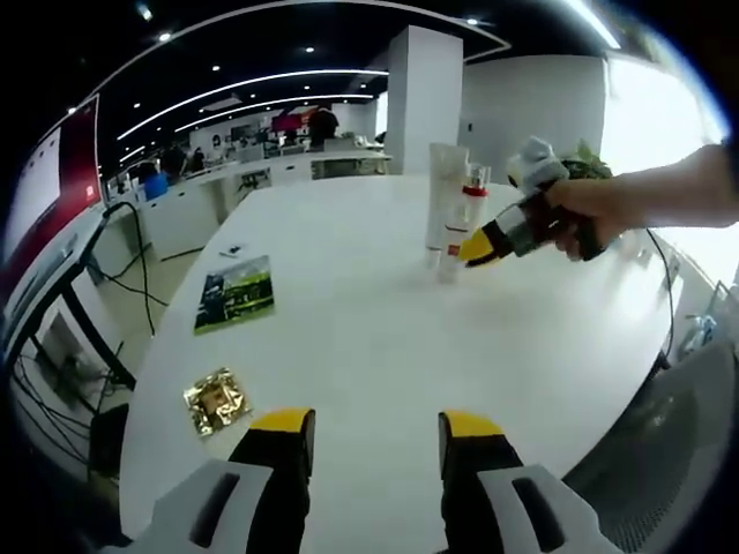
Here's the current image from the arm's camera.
Q1. How far does the camera sit from the green printed card near [234, 293]?
A1. About 309 millimetres.

Q2. Looking at this photo, is the tall white tube near [445, 208] or the white round table near [346, 346] farther from where the picture was taken?
A2. The tall white tube.

Q3. camera to the point at [308, 423] distance pls
A3. About 94 millimetres.

Q4. Quick one: the gold foil square near [216, 399] or the point at [469, 292], which is farther out from the camera?
A4. The point at [469, 292].

Q5. How far is the point at [559, 170] from me, looking through this camera?
A5. About 190 millimetres.

